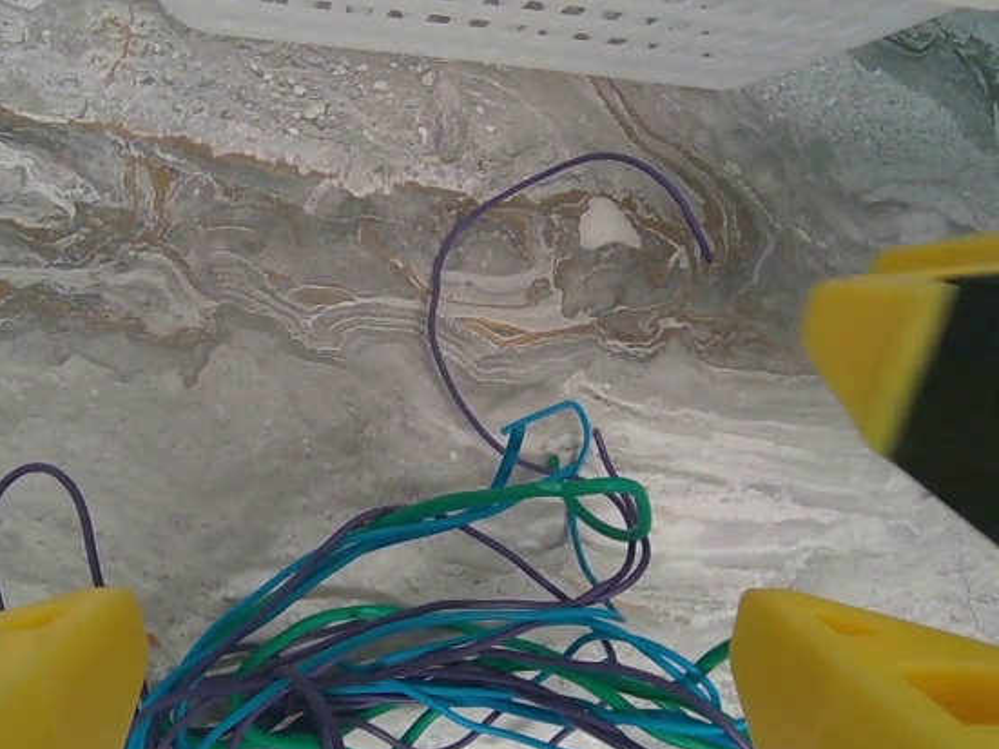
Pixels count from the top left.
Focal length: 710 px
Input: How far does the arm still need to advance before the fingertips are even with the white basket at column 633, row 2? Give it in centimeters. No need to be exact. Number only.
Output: 13
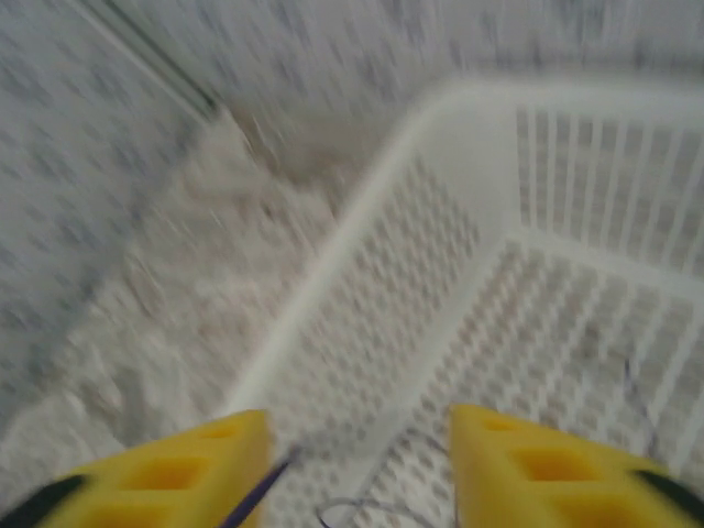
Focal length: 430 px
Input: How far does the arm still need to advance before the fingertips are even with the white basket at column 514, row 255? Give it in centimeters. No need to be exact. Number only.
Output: 18
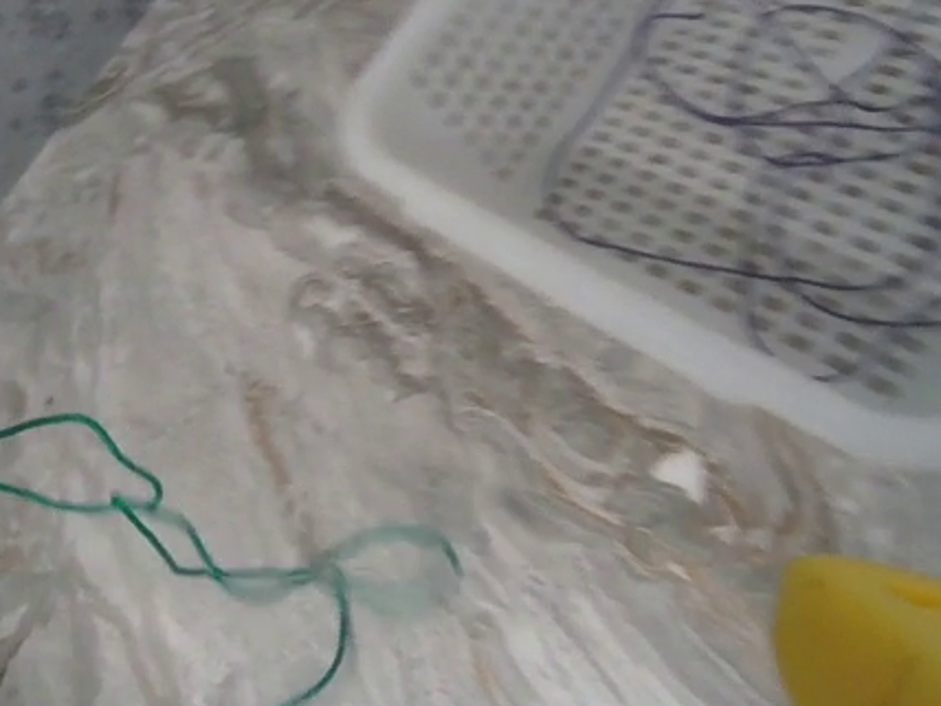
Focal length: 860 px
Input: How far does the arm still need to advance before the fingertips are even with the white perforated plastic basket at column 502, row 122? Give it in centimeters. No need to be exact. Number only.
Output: 32
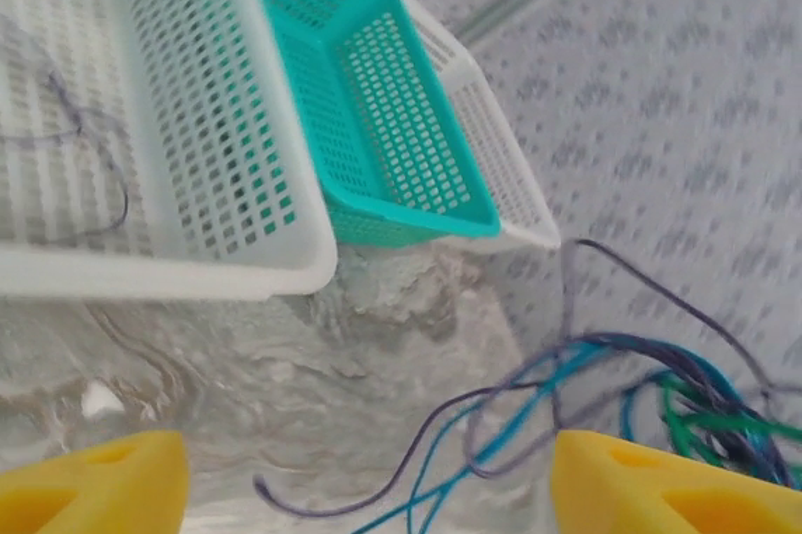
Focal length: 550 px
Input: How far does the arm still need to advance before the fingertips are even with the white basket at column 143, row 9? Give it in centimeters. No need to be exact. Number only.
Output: 37
